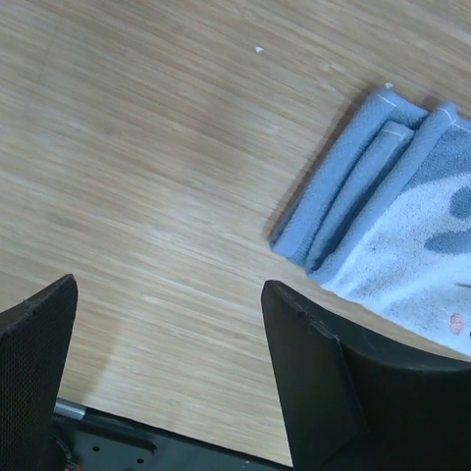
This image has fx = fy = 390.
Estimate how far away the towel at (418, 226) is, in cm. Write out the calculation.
Real span ≈ 13.1 cm
Endpoints: (376, 313), (470, 121)
Span in the image = sqrt((470 - 376)^2 + (313 - 121)^2) = 214 px
Distance from the camera = focal length * real span / span in the image = 390 * 13.1 / 214 = 23.9 cm
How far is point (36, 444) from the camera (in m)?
0.103
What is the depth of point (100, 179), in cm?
24.8
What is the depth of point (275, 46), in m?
0.220
